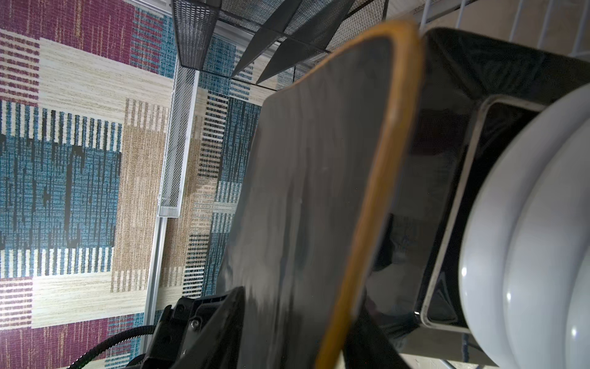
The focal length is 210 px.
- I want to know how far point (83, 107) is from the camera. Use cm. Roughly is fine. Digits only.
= 52
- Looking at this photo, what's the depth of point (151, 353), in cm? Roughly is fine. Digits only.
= 18
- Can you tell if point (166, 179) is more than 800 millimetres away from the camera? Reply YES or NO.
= NO
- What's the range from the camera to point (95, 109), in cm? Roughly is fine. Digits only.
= 53
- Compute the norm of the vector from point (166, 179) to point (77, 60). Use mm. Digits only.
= 321
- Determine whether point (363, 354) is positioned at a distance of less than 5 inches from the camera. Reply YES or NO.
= YES
